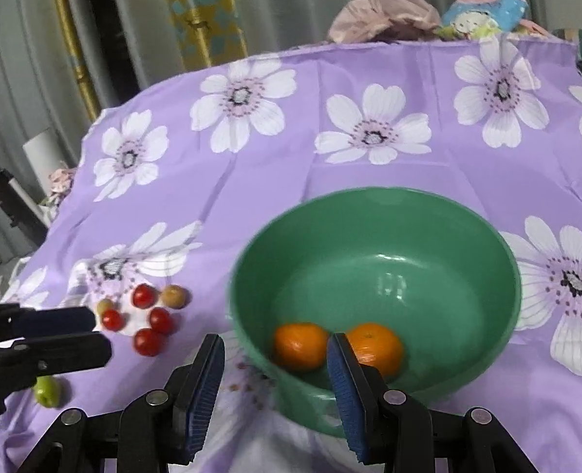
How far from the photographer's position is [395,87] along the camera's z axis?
0.543 m

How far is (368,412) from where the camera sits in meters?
0.069

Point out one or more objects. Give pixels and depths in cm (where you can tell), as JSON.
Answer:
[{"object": "green bowl", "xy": [377, 241], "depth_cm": 28.7}, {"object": "cartoon-printed packet", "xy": [484, 17]}, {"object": "purple tablecloth", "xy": [328, 163], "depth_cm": 51.2}, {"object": "crumpled pink cloth", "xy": [382, 15], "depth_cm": 48.4}]

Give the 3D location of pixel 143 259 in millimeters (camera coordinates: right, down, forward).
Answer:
(-186, 26, 347)

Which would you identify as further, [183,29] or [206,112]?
[183,29]

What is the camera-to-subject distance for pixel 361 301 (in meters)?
0.264

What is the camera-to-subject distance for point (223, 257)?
32.1 cm

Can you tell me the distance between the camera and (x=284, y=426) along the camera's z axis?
17.9 cm

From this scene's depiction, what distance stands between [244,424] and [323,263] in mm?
171

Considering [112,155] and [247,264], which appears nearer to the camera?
[247,264]

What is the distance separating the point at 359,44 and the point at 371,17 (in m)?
0.082

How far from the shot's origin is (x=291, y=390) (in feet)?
0.428

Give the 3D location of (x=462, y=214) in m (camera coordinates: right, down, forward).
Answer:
(0.144, -0.021, 0.223)

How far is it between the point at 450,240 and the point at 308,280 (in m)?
0.139

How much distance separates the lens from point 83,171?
69.6 centimetres

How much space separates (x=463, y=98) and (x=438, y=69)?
7.9 cm

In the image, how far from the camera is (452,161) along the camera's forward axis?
0.466 metres

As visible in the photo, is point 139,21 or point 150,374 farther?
point 139,21
